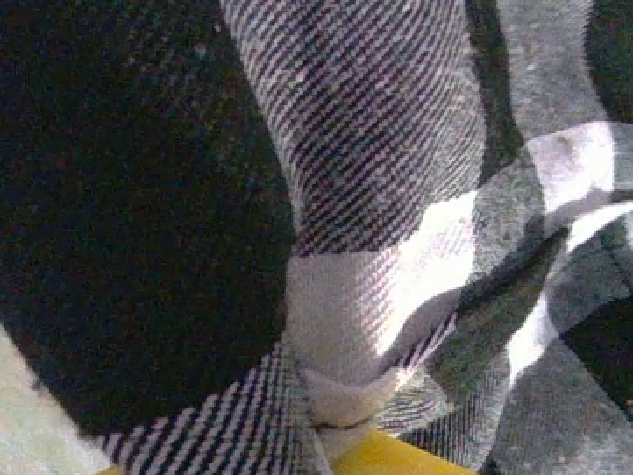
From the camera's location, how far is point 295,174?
0.066 meters

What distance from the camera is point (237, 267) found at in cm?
5.3

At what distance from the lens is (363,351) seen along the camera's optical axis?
7.8 cm

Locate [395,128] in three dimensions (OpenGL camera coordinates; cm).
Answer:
(0.8, 1.1, -7.0)

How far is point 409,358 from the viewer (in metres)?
0.086

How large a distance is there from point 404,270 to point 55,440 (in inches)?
12.89

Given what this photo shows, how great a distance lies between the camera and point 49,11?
4.4 cm

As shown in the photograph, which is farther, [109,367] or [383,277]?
[383,277]

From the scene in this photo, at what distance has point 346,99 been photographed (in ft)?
0.216

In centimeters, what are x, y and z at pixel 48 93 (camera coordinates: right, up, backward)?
(-1.8, 1.0, -4.5)

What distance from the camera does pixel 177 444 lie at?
2.07 inches

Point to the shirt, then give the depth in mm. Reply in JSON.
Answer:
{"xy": [156, 134], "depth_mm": 48}

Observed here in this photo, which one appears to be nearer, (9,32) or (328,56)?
(9,32)

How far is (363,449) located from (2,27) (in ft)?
0.203

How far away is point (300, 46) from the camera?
2.42 inches
